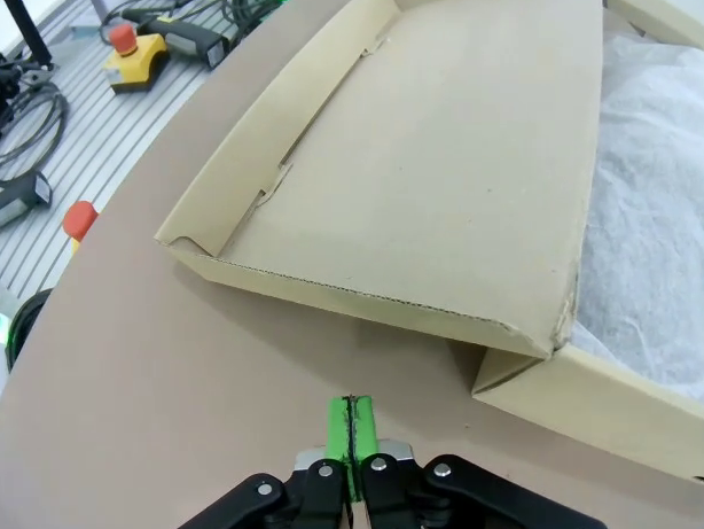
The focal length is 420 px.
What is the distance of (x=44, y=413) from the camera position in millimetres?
225

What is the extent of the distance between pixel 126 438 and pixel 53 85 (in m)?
0.718

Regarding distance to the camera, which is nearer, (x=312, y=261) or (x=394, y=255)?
(x=394, y=255)

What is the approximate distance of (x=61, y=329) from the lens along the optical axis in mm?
251

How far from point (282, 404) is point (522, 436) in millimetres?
141

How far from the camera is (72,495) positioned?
20.1 cm

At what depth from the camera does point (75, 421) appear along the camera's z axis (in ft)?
0.731

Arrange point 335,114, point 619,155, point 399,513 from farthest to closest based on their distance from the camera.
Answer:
point 335,114 → point 619,155 → point 399,513

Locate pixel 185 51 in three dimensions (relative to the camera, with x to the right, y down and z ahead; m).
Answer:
(-0.256, -0.331, 0.549)

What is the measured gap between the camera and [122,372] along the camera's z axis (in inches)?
9.35

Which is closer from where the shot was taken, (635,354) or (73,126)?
(635,354)

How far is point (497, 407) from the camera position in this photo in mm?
219

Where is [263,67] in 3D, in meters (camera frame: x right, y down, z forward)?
(-0.082, -0.183, 0.351)

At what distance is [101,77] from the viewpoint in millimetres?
585

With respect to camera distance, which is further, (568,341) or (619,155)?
(619,155)

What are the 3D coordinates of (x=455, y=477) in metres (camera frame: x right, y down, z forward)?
(0.025, 0.051, 0.089)

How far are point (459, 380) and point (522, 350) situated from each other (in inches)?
4.41

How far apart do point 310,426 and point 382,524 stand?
0.498 ft

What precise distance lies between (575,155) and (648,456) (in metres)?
0.173

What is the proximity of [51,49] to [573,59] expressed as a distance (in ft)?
3.295

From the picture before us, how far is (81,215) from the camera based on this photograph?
1.095 ft

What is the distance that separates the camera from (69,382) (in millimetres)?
235

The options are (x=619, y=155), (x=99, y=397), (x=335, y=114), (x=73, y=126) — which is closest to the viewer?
(x=619, y=155)
